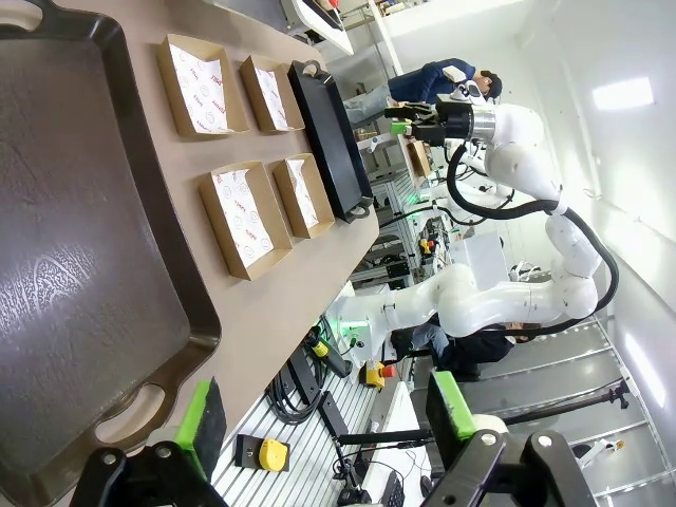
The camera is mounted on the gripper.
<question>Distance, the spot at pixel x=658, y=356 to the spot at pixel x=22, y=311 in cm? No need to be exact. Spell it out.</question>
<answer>Three hundred ninety-eight centimetres</answer>
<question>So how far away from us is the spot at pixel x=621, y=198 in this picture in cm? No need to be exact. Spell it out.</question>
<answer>Two hundred eighty-four centimetres</answer>
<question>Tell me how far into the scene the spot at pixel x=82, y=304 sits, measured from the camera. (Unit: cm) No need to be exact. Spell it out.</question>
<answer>Twenty-seven centimetres</answer>
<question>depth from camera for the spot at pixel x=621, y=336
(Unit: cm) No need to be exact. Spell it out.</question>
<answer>Three hundred twenty-five centimetres</answer>
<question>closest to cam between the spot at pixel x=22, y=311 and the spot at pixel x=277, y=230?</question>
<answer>The spot at pixel x=22, y=311</answer>
